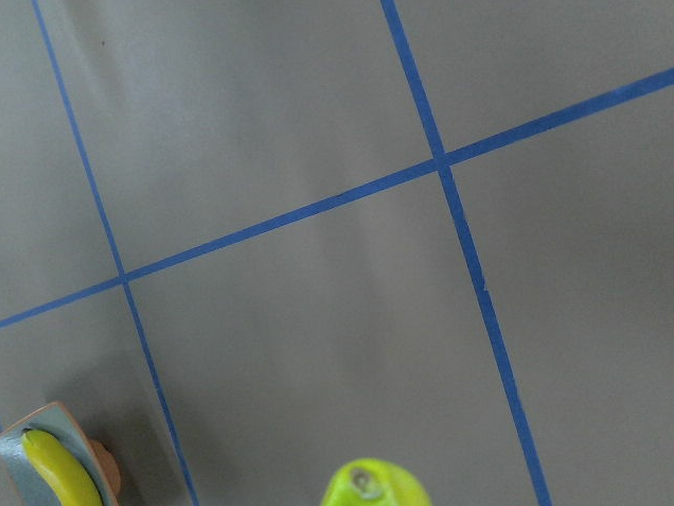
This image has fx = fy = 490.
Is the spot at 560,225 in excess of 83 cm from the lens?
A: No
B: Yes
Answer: A
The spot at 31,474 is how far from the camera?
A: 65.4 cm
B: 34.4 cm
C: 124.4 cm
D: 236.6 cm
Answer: A
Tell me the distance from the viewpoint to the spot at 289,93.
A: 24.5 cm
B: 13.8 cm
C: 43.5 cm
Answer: C
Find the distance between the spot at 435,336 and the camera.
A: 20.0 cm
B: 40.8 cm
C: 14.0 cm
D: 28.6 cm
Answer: B
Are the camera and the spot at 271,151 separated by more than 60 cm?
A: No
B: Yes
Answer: A
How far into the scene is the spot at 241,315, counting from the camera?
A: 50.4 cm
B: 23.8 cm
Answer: A
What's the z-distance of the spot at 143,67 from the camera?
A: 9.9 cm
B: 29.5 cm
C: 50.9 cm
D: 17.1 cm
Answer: C
